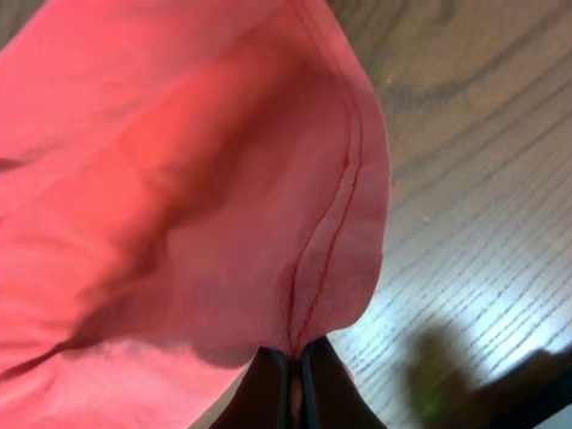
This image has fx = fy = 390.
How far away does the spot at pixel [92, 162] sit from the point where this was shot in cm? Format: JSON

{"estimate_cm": 28.3}

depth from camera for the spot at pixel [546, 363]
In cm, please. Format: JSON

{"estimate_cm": 25.0}

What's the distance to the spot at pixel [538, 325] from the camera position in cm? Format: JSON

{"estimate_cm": 24.7}

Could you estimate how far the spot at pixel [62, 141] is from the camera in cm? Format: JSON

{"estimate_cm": 27.6}

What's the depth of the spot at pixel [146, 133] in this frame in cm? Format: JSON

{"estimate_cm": 27.3}

